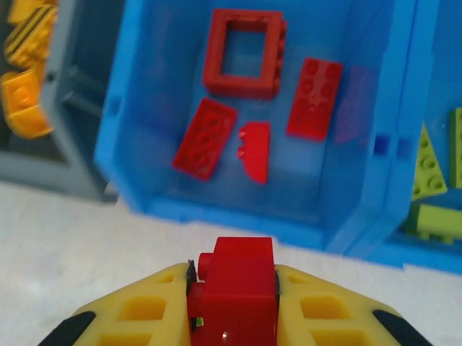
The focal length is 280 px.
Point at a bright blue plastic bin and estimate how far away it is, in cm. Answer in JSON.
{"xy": [323, 197], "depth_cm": 21.7}
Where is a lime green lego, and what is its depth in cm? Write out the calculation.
Location: (456, 117)
Edges: (455, 109), (455, 187)
Span in pixels = 187 - 109 = 78 px
Physical span: about 6.2 cm
Distance = focal length * physical span / span in pixels = 280 * 6.2 / 78 = 22.3 cm
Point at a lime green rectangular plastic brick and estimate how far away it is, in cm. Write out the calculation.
Location: (429, 221)
Edges: (432, 236), (437, 207)
Span in pixels = sqrt((437 - 432)^2 + (236 - 207)^2) = 29 px
Physical span: about 2.2 cm
Distance = focal length * physical span / span in pixels = 280 * 2.2 / 29 = 21.2 cm
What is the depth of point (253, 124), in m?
0.22
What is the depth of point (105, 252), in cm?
27.1
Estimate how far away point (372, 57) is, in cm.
15.6
